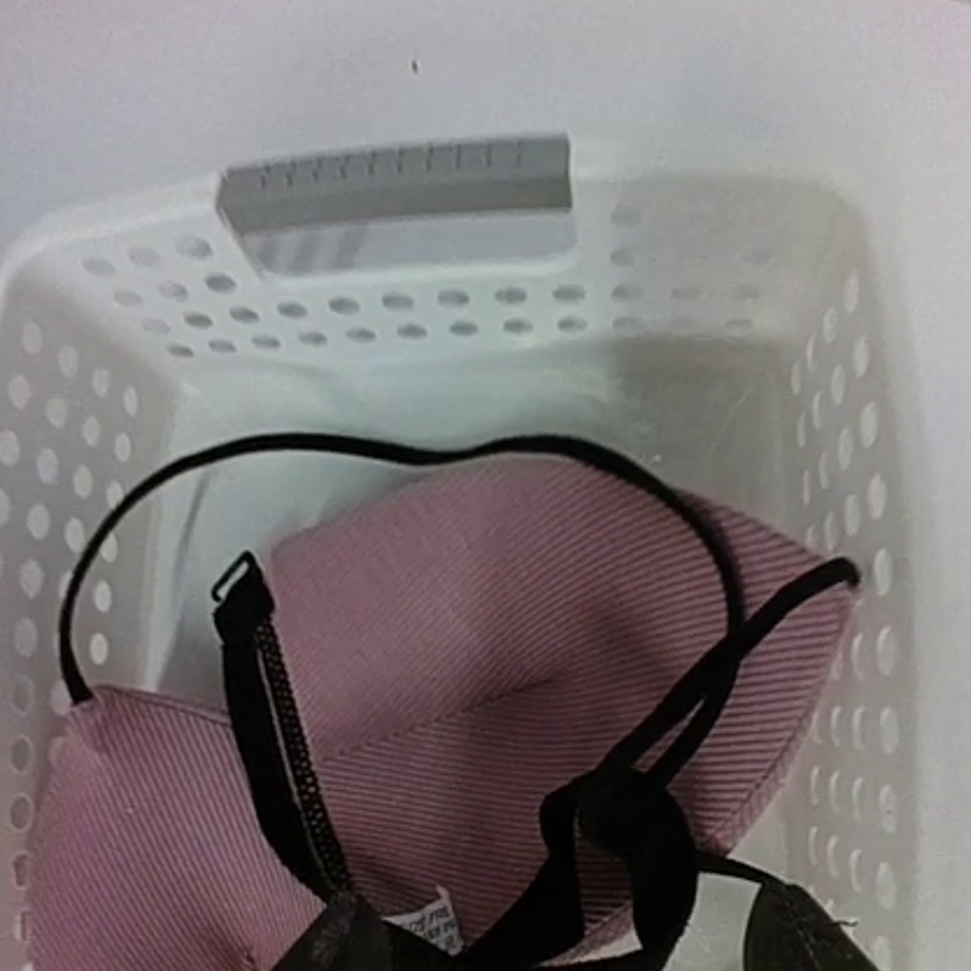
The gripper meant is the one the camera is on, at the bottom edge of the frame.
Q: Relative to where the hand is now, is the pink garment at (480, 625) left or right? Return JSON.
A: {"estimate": "left"}
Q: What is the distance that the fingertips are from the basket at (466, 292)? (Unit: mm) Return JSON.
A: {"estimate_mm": 150}
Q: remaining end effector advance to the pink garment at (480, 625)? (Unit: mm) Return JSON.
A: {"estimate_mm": 95}
